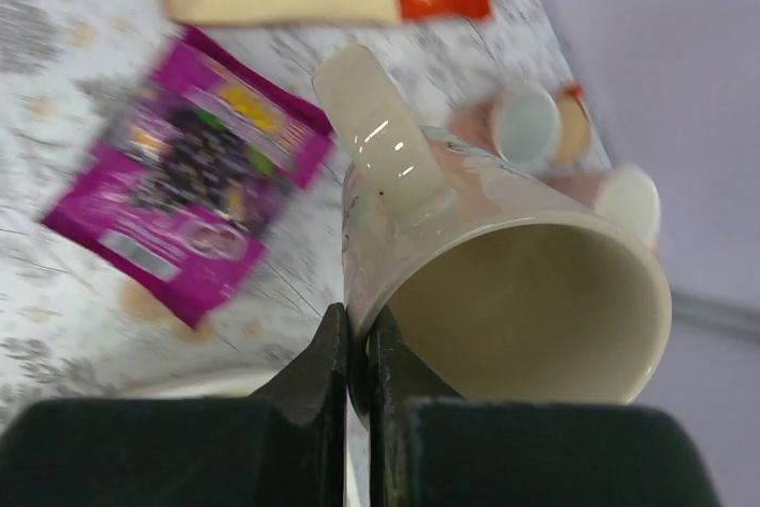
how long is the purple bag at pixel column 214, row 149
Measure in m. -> About 0.162 meters.
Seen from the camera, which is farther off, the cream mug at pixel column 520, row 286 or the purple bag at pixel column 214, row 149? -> The purple bag.
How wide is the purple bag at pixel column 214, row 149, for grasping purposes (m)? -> About 0.112 meters.
